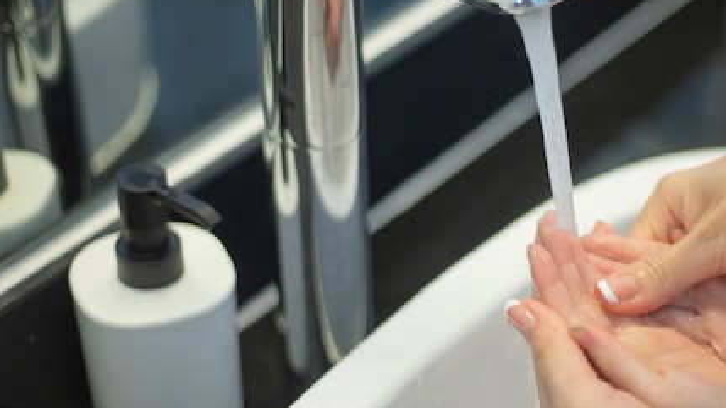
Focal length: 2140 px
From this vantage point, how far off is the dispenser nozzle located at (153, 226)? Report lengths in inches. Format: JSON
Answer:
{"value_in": 41.4}
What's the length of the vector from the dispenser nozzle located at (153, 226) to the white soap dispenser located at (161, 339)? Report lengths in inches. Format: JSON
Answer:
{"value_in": 2.2}
